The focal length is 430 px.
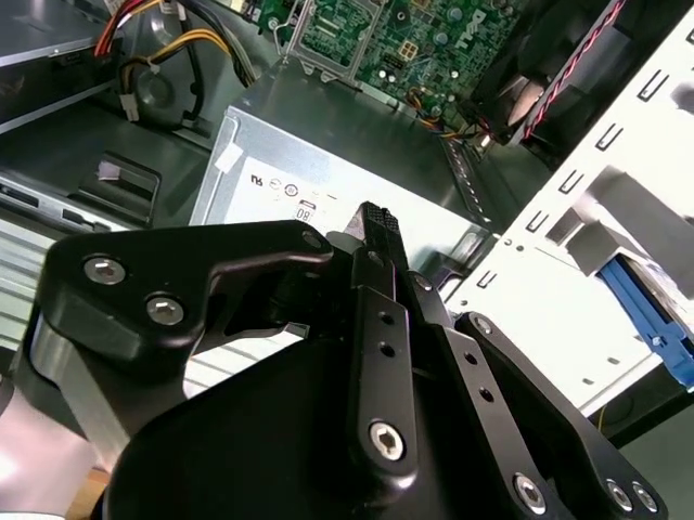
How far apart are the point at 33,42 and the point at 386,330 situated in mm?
263

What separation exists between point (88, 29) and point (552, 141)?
29.1cm

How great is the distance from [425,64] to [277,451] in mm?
297

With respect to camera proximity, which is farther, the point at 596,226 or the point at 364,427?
the point at 596,226

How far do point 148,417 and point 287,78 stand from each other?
23.6 centimetres

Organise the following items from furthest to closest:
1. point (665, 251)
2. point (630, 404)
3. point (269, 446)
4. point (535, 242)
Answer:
point (630, 404), point (665, 251), point (535, 242), point (269, 446)

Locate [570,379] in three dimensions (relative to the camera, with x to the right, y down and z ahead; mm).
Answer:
(263, 143, 497)

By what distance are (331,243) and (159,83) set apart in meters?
0.276

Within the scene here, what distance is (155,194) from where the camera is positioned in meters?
0.217

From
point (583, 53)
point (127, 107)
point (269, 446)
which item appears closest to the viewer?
point (269, 446)

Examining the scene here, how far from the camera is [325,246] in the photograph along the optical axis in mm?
117

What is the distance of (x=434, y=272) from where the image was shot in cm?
22.3

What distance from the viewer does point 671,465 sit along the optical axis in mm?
1648

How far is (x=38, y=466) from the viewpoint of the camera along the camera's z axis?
1.254 ft

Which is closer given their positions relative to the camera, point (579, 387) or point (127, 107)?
point (127, 107)

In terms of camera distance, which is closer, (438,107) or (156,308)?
(156,308)

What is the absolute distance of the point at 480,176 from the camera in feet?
0.933

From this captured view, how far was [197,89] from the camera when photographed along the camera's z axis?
330 mm

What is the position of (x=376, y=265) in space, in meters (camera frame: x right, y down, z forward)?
(0.009, 0.002, 0.119)

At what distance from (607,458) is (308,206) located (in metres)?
0.162

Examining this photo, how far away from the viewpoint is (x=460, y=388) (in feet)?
0.275

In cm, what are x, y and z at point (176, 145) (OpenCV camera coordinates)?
(-13.4, -8.9, 33.9)

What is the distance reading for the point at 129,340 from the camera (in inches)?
2.61
